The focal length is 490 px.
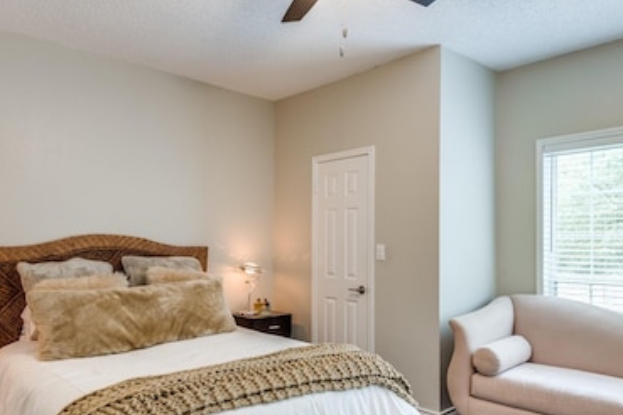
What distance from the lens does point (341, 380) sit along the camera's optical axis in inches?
88.8

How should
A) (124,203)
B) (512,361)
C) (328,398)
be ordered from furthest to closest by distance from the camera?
(124,203), (512,361), (328,398)

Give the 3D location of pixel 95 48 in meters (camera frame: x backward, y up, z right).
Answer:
(-3.70, 1.14, -1.56)

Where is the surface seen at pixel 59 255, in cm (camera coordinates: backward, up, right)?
(-348, -35, -177)

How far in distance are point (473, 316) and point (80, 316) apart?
8.17ft

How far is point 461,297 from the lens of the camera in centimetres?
363

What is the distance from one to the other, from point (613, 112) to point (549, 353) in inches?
68.9

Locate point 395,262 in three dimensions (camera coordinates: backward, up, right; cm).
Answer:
(-373, -43, 65)

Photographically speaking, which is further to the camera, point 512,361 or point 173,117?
point 173,117

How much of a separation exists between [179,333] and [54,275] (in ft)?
3.09

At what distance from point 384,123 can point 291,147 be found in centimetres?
115

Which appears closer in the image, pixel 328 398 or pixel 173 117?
pixel 328 398

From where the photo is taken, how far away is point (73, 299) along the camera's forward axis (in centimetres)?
275

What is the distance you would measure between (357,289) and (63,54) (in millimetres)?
2811

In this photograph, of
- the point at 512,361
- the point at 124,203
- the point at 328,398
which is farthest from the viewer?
the point at 124,203

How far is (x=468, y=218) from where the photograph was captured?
12.3 feet

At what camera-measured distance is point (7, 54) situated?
11.3ft

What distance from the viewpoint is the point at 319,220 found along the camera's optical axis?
174 inches

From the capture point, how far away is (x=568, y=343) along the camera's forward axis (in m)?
3.28

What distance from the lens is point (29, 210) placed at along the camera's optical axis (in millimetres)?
3452

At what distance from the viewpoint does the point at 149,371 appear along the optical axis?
2.35 meters

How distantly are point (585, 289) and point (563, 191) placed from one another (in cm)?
75

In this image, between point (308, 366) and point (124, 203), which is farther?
point (124, 203)
